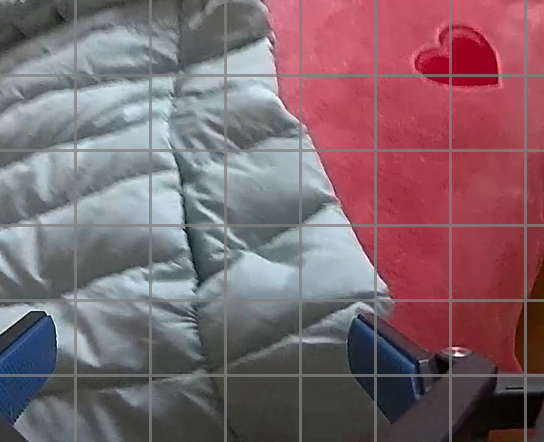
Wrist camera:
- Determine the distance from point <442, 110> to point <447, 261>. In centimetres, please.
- Estimated: 7.7 centimeters.
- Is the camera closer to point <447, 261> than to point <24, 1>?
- Yes
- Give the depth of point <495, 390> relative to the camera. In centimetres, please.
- Point <495, 390> sits about 8.9 centimeters away.
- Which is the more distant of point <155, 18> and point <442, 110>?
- Point <155, 18> lies farther out.
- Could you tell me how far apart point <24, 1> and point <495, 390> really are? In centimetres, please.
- Best guess: 34.1 centimeters.
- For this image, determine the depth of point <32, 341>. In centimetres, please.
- It's about 11.7 centimeters away.
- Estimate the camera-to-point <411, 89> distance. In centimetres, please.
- Roughly 26.6 centimeters.
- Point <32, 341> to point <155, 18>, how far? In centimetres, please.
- Roughly 23.2 centimeters in a straight line.
